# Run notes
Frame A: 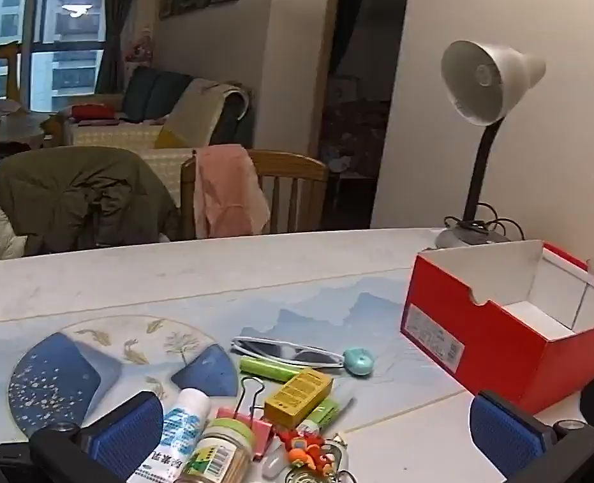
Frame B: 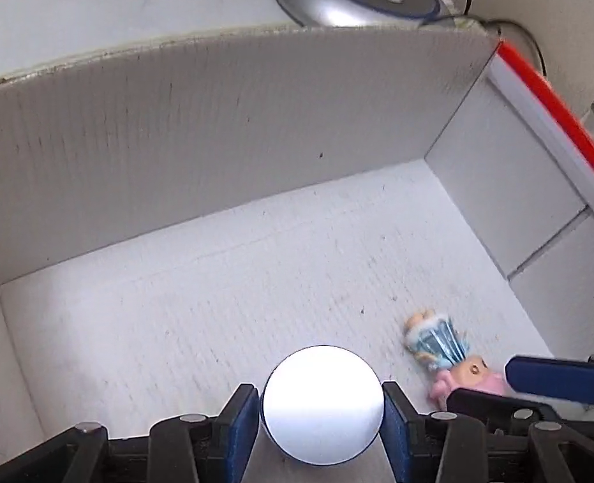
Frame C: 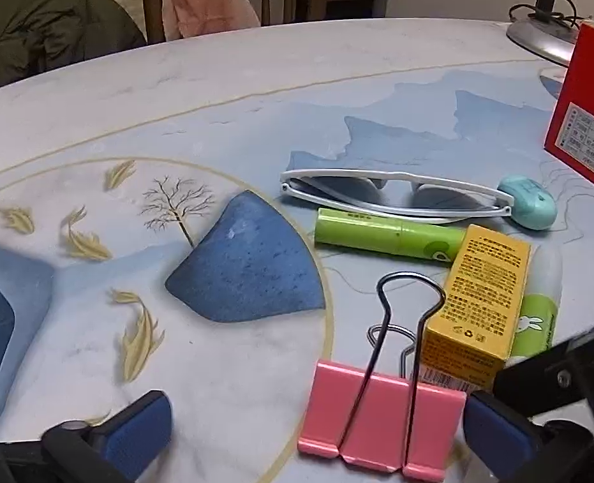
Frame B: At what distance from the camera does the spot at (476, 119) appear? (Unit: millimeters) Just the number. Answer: 268
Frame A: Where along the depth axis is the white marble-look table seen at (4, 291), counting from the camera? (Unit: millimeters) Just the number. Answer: 578
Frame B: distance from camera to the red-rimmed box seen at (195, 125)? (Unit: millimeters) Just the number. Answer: 191
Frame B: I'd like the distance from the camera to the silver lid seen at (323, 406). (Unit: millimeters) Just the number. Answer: 133
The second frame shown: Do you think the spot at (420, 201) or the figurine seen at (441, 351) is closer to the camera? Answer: figurine seen at (441, 351)
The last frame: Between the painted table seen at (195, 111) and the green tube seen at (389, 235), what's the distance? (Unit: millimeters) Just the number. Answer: 194
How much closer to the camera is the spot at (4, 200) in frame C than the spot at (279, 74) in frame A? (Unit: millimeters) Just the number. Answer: 2020
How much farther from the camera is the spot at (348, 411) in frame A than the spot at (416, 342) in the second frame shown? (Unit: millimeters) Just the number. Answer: 231
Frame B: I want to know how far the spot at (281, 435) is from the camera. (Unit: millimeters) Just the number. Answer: 129
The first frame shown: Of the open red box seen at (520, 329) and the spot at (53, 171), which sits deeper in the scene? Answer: spot at (53, 171)
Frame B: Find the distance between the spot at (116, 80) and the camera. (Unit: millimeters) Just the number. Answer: 151
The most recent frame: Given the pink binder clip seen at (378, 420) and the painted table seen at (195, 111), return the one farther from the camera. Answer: painted table
